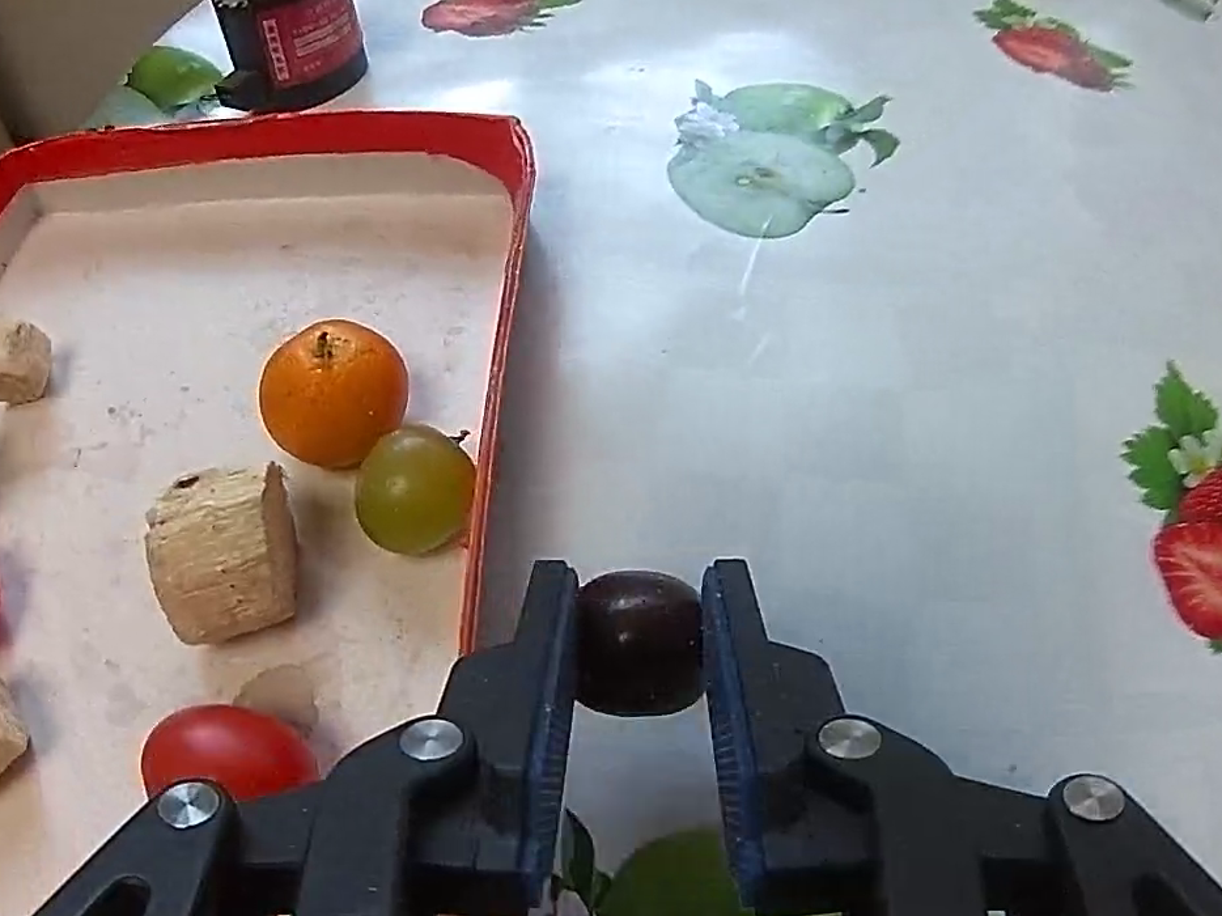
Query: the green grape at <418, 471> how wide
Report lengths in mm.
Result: The green grape at <418, 471>: about 25 mm.
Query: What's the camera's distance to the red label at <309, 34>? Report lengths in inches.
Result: 11.0 in.
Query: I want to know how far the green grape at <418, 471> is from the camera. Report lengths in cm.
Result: The green grape at <418, 471> sits about 16.1 cm away.
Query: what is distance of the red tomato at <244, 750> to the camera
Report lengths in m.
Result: About 0.120 m.
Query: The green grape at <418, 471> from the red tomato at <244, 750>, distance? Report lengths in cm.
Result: They're about 6.7 cm apart.
